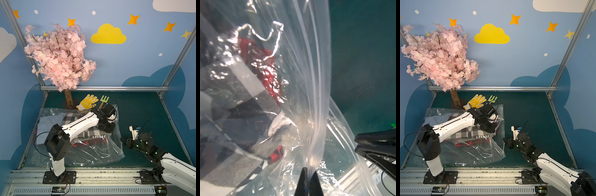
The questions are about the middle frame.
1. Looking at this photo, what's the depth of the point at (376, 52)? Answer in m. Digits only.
0.223
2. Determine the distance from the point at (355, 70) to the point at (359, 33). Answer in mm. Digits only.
65
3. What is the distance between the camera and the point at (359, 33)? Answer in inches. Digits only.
8.0
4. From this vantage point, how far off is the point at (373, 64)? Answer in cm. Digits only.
22.8
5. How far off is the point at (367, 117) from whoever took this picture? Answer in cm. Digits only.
25.9
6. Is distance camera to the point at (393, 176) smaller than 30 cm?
yes
